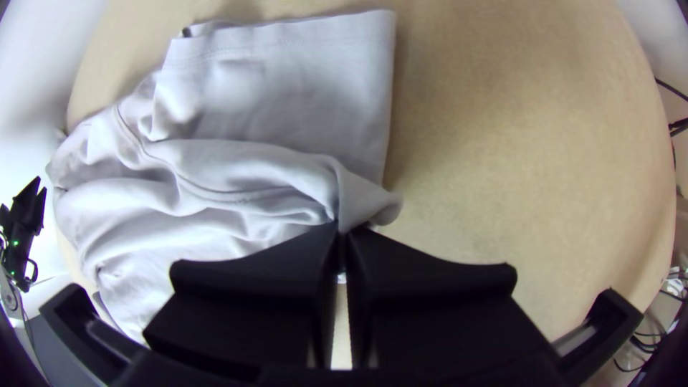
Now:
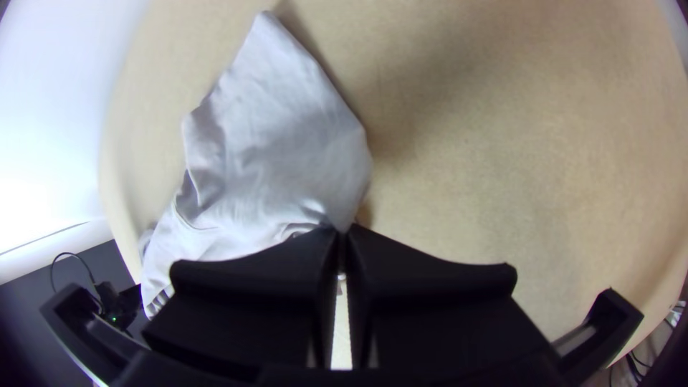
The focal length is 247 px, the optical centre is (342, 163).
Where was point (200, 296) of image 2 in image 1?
on the gripper
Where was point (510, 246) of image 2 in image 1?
hidden
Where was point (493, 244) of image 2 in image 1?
hidden
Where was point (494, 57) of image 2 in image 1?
[401, 78]
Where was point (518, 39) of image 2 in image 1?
[430, 50]
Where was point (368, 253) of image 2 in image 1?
on the gripper
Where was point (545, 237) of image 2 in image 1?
hidden
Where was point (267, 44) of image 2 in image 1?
[166, 97]
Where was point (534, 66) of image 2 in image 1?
[452, 79]
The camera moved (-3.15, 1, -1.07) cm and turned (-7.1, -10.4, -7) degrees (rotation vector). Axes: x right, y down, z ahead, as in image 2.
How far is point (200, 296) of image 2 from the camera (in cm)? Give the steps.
Match in image 1: it moves with the camera, so can't triangulate
Depth ≈ 3.7 cm
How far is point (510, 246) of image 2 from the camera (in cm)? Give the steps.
Match in image 1: hidden, so can't triangulate
Depth ≈ 11.9 cm
